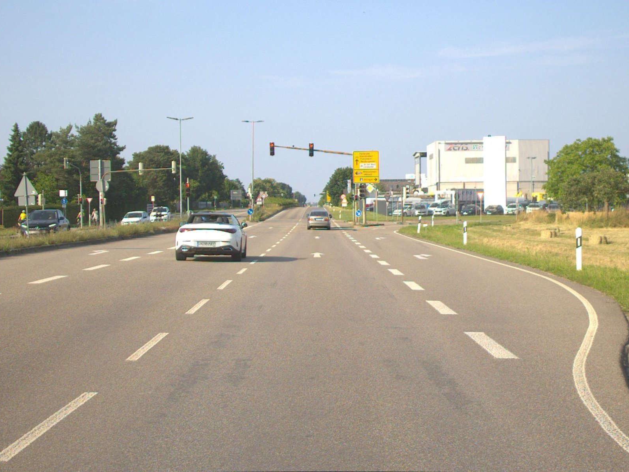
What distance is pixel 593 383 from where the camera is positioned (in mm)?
11866

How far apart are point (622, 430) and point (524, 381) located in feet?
7.86

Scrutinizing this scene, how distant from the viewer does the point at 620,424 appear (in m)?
9.67

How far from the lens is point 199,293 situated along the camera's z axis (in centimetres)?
2359

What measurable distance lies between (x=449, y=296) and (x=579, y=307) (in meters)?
2.89

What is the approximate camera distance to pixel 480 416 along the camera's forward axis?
9.88 metres

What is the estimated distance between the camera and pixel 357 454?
8.42 metres

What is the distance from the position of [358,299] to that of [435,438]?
13473 mm

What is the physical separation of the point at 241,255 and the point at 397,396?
87.9 feet

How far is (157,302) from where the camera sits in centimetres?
2120

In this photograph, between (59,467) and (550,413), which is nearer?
(59,467)

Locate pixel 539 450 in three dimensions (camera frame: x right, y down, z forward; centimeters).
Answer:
(143, 135, 857)

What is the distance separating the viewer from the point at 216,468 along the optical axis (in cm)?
793

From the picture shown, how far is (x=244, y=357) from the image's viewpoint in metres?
13.7

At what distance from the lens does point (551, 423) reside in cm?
967

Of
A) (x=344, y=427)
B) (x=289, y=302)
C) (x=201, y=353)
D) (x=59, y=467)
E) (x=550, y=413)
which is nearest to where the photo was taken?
(x=59, y=467)

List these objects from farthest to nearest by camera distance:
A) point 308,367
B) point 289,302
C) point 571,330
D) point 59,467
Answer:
point 289,302, point 571,330, point 308,367, point 59,467

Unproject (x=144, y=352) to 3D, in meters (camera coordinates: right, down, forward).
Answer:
(-1.75, 1.19, 13.88)

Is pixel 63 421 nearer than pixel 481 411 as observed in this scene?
Yes

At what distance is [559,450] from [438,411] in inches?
70.1

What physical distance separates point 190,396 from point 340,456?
9.44ft

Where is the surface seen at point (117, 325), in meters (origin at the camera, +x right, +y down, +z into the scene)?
(-2.49, 1.13, 17.03)
